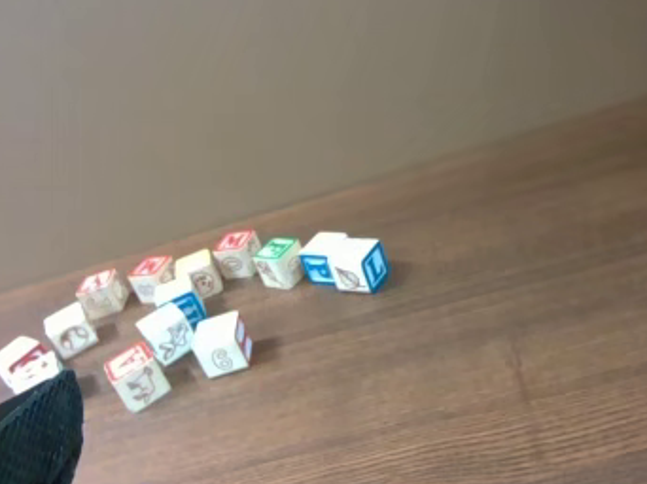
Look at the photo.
[request] what's the forward distance to the cube at (133, 369) from the fingertips along the gripper's axis
A. 5.9cm
B. 9.5cm
C. 24.6cm
D. 15.3cm
[reply] C.
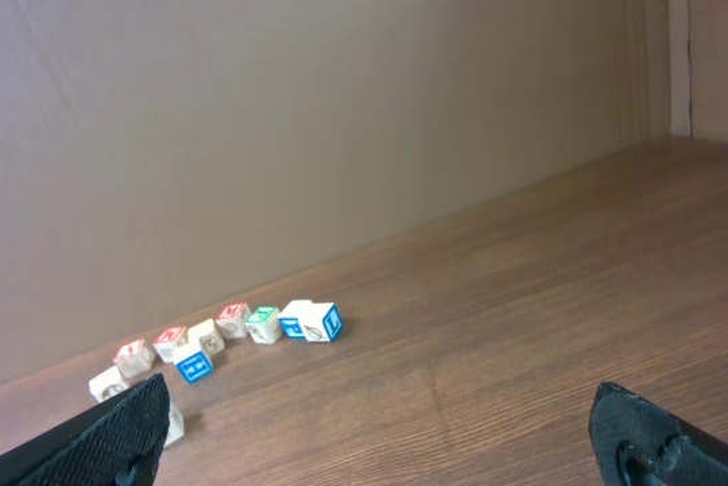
[request] what's the forward distance to the cube at (263, 323) from the fingertips along the gripper's axis
A. 32.7cm
B. 76.8cm
C. 50.2cm
[reply] A.
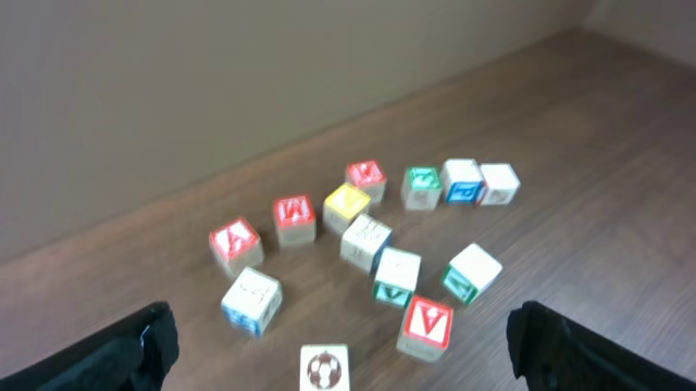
[request] what's the forward distance to the cube at (252, 300) from the fingertips along the gripper's axis
A. 11.6cm
B. 4.8cm
C. 7.4cm
D. 18.0cm
[reply] A.
